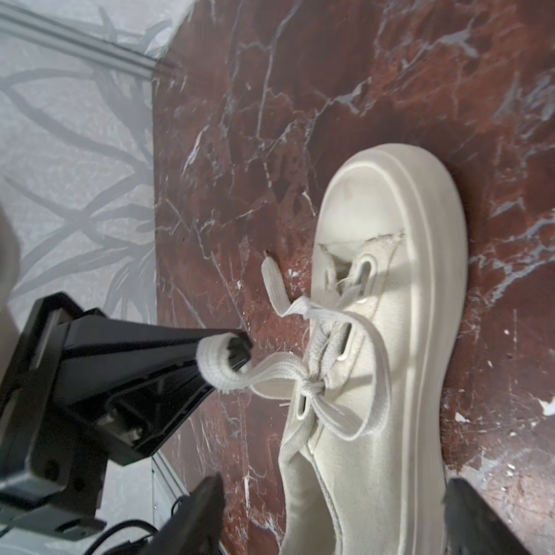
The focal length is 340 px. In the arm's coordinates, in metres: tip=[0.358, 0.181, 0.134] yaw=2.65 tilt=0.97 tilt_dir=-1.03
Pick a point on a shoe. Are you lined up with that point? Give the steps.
Shoe: pixel (360, 460)
Where the gripper would land if it went straight down: (517, 397)
Gap right in the picture ~ -0.048 m
Gap up in the picture ~ -0.028 m
Picture right, in the arm's axes = (cos(yaw), sin(yaw)) = (cos(2.65), sin(2.65)) = (-0.882, 0.472)
Picture up, in the arm's axes = (-sin(yaw), cos(yaw)) = (-0.472, -0.882)
Move = gap right * picture right + gap up * picture up = -0.048 * (-0.882, 0.472) + (-0.028) * (-0.472, -0.882) = (0.056, 0.002) m
New position = tip + move = (0.358, 0.181) + (0.056, 0.002) = (0.414, 0.183) m
Distance to move = sqrt(0.056**2 + 0.002**2) = 0.056 m
Lined up (within 0.02 m)? 0.056 >= 0.02, so no
